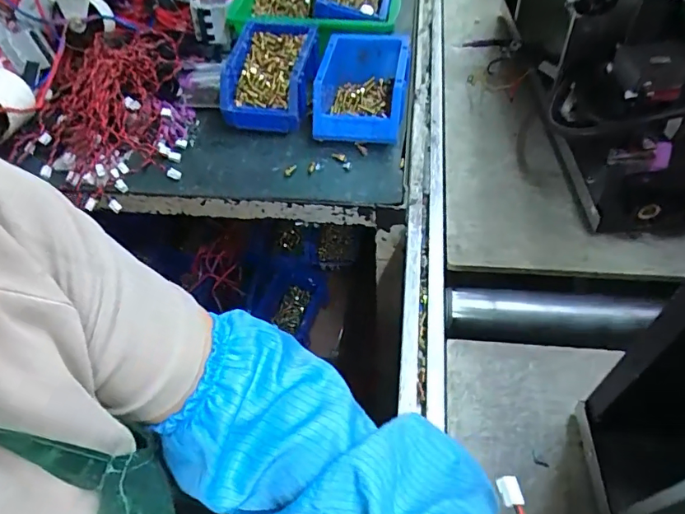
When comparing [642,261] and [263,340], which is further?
[642,261]

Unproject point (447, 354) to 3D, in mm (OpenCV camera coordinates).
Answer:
(99, 92, 448)

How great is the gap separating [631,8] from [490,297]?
379mm

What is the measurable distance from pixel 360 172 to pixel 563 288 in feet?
0.88

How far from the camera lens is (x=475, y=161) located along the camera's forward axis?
0.61 m

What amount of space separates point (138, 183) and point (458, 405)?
44.4 cm

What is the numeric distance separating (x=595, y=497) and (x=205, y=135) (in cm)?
58.1

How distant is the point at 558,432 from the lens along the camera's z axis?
402 mm

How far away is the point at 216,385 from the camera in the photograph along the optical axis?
273 millimetres

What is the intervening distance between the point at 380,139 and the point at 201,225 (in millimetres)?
486

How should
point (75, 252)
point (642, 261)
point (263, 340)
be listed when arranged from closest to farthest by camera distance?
point (75, 252) < point (263, 340) < point (642, 261)

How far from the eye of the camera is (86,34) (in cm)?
71.0

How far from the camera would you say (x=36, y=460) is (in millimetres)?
185

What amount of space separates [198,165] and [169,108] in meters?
0.11

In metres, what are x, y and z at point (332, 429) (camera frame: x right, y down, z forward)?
(-0.006, 0.106, 0.292)

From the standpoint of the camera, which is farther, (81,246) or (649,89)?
(649,89)

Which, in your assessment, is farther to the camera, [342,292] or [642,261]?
[342,292]

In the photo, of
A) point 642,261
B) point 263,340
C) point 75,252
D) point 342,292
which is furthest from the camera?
point 342,292

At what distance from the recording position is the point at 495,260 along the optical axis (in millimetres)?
514

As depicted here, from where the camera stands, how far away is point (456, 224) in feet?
1.79

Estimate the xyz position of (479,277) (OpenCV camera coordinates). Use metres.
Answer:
(0.150, 0.022, 0.516)

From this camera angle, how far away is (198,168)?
593 millimetres

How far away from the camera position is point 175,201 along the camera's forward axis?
57.7 cm
